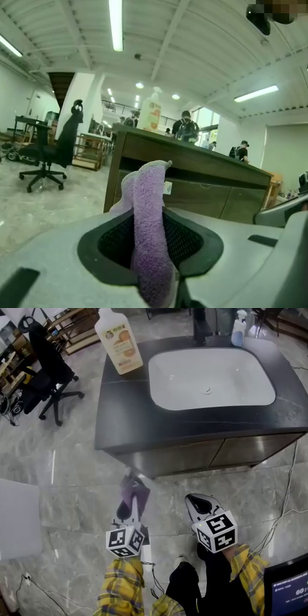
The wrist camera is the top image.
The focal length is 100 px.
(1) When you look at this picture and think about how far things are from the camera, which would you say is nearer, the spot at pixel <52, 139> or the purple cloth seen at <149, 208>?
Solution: The purple cloth seen at <149, 208>.
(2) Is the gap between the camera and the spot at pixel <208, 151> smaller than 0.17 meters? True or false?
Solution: False.
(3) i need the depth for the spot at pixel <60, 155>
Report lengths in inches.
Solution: About 36.3 inches.
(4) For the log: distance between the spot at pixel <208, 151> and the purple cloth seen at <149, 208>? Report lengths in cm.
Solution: About 24.2 centimeters.
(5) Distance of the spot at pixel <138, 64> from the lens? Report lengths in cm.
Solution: About 228.9 centimeters.
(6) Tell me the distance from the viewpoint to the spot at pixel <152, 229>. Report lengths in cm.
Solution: About 7.6 centimeters.
